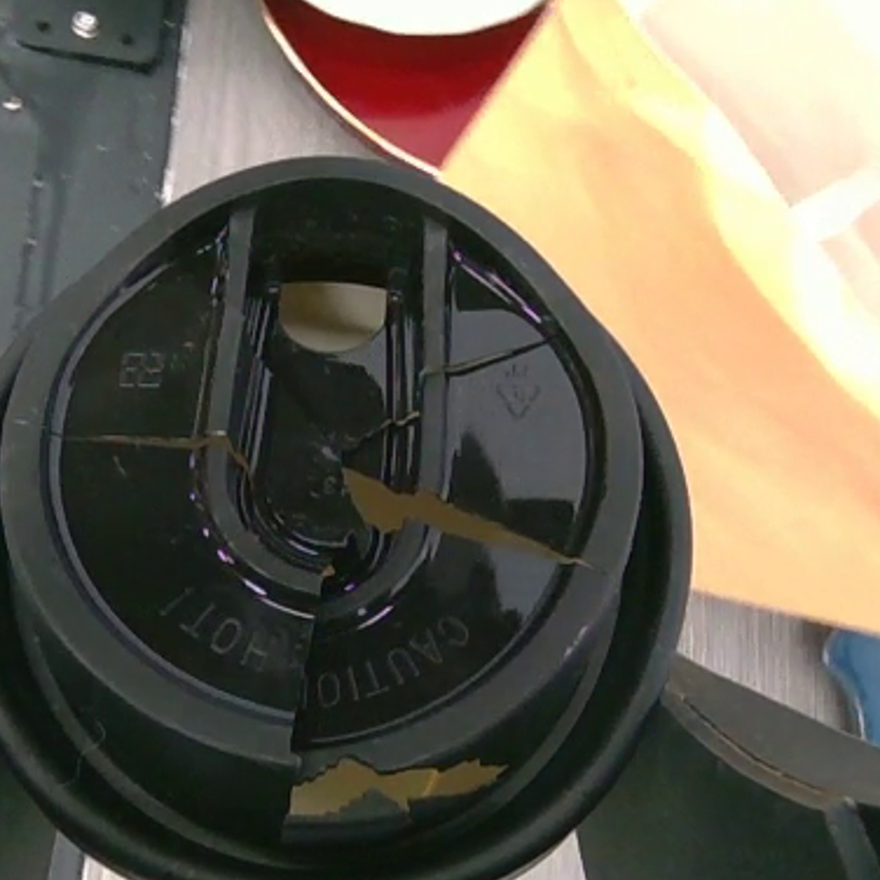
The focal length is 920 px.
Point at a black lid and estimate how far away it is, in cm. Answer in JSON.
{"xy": [291, 630], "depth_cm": 8.7}
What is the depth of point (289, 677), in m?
0.084
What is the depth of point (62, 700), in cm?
9.4
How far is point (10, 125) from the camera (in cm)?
43.5
